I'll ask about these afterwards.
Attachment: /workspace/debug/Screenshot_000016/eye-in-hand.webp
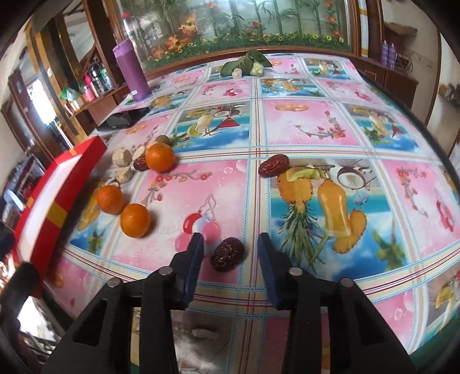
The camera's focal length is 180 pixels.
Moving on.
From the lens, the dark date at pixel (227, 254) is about 11.3 cm away.
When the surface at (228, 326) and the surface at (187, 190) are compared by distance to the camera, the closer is the surface at (228, 326).
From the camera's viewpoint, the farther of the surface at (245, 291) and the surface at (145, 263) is the surface at (145, 263).
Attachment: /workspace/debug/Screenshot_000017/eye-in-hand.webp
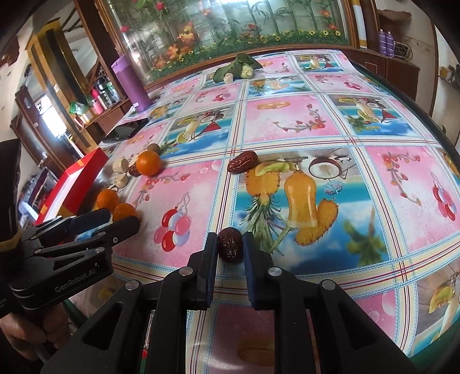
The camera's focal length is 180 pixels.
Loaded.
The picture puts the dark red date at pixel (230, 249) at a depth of 11.6 cm.
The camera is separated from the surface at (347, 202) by 12.2 cm.
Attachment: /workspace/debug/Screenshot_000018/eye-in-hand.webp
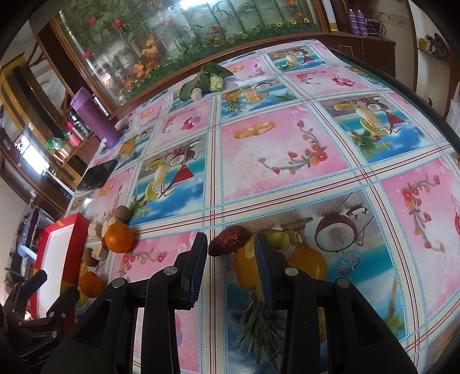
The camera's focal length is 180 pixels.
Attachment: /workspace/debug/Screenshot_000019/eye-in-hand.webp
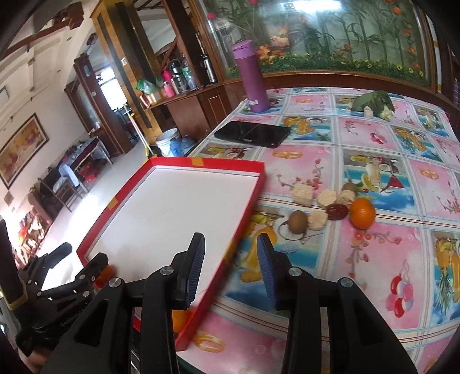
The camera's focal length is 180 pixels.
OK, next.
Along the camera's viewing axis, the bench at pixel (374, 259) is 12.9 cm out.
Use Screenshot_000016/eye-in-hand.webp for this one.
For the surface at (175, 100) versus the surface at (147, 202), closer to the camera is the surface at (147, 202).
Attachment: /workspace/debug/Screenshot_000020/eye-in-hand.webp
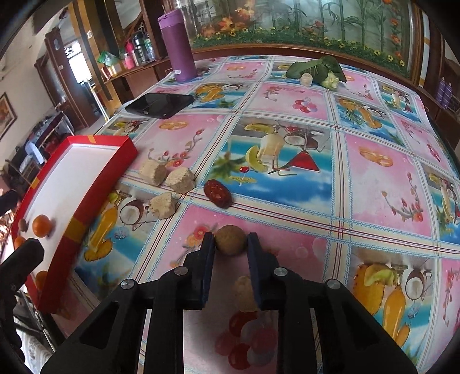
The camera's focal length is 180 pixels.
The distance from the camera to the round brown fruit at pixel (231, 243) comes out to 11.5 cm.
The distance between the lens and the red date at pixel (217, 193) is 14.3 cm.
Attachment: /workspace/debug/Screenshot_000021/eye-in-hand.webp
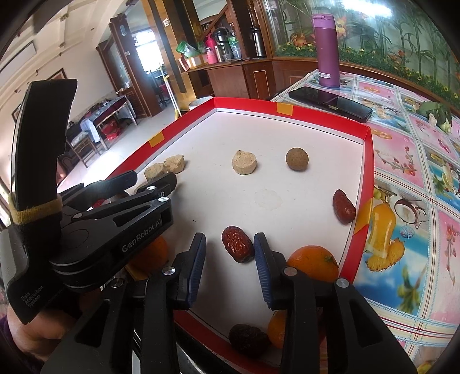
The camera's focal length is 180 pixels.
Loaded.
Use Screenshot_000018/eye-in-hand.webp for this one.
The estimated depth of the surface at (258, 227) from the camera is 13.6 cm.
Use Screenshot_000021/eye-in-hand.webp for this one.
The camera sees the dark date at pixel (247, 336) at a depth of 7.5 cm.
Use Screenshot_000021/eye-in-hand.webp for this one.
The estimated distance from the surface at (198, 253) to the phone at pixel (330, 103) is 32.3 cm.
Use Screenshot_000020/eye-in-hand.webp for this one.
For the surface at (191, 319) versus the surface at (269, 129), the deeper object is the surface at (269, 129).
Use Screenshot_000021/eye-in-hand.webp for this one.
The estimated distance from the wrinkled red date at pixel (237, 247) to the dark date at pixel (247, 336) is 5.9 cm.
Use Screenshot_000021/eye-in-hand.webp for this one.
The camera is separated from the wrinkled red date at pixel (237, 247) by 11.4 cm.
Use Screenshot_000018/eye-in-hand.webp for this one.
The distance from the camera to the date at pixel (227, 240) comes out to 12.4 cm.
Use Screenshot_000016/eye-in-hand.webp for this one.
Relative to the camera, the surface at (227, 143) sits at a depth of 21.0 cm.
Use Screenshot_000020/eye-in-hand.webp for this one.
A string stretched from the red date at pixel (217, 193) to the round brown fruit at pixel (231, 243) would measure 4.5 cm.
